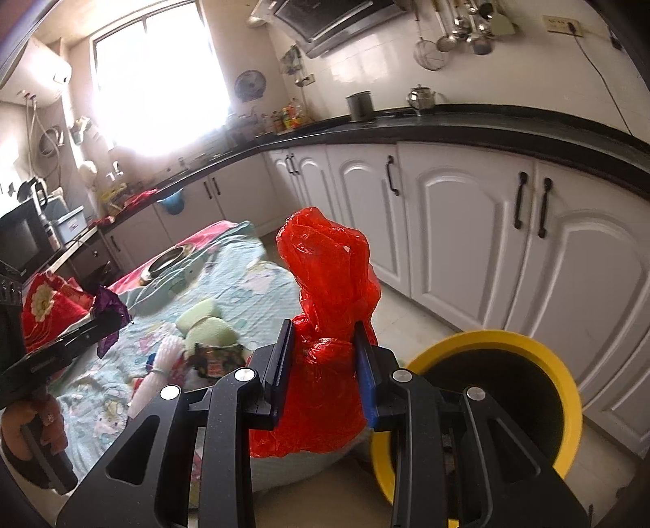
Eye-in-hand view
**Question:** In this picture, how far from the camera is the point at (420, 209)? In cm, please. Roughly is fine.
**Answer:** Looks like 67 cm.

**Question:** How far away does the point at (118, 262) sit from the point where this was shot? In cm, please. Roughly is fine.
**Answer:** Maybe 129 cm.

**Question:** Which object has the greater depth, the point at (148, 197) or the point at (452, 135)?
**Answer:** The point at (148, 197) sits farther back.

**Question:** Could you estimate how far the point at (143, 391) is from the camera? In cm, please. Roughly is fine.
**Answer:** Looks like 21 cm.

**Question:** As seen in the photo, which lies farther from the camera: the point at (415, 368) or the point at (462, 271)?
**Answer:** The more distant is the point at (462, 271).

